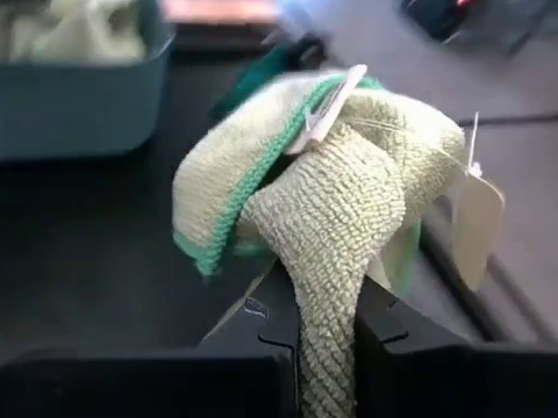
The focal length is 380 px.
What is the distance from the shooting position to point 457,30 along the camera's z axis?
118.80 inches

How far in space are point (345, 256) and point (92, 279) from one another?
288 millimetres

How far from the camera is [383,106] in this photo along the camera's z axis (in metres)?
0.11

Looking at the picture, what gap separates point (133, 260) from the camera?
32.9 centimetres

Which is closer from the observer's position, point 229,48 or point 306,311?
point 306,311

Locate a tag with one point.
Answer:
(478, 221)

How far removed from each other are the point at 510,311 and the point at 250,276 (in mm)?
1517

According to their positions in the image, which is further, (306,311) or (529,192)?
(529,192)

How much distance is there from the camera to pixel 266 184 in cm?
10.1

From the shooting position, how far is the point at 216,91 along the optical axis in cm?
50.9

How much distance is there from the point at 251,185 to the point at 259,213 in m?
0.01

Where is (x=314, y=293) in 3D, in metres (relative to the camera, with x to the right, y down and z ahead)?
(0.007, 0.017, 0.077)

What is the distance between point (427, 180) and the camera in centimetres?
11.1

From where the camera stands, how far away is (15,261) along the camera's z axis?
0.30 m

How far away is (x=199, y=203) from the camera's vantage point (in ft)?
0.36

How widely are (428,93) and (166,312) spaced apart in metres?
2.50

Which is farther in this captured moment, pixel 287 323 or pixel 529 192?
pixel 529 192

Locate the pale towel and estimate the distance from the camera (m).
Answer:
(324, 304), 0.075 m

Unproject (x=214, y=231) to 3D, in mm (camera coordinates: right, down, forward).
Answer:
(-17, 6, 103)
